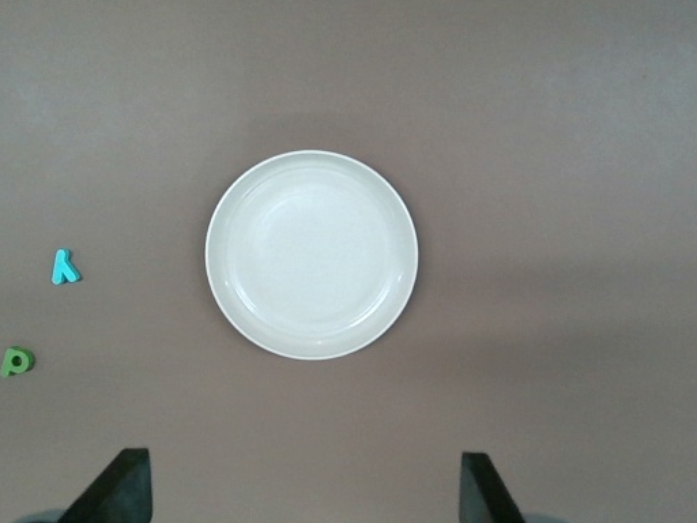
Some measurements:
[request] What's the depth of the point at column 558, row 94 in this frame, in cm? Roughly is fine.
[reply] That's 50cm.
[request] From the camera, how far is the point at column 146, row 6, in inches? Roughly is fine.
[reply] Roughly 19in.
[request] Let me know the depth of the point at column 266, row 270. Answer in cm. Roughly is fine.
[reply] Depth: 51cm.
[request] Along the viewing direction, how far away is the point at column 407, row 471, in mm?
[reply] Roughly 558mm.
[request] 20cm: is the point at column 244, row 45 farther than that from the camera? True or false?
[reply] true
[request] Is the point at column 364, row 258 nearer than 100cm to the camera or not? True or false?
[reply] true
